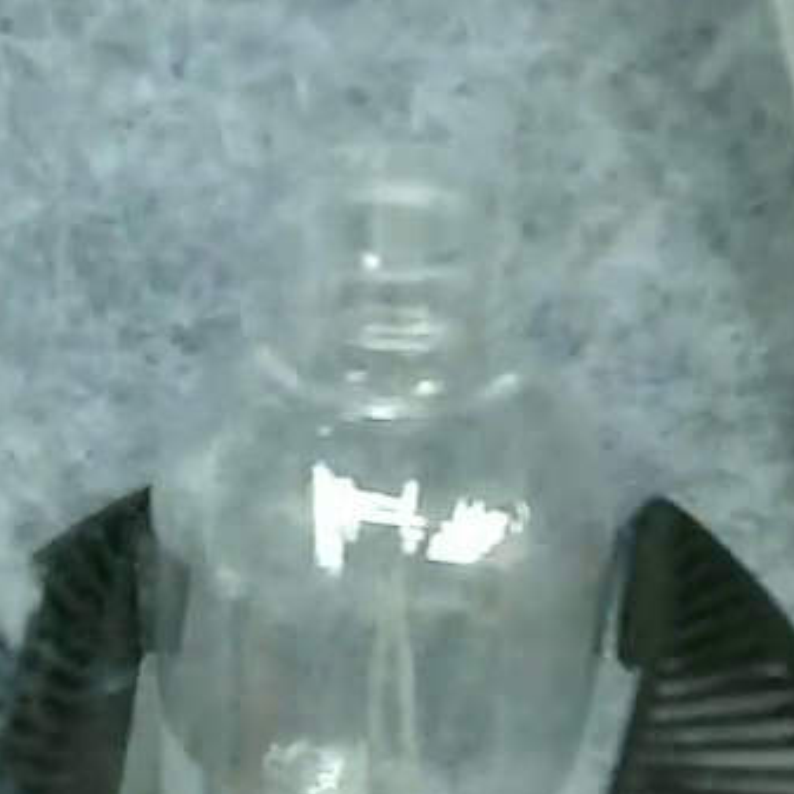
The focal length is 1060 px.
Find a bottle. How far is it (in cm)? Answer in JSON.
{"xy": [382, 519], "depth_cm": 10.2}
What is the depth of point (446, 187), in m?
0.106
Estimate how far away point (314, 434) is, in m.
0.104
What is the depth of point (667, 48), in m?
0.101
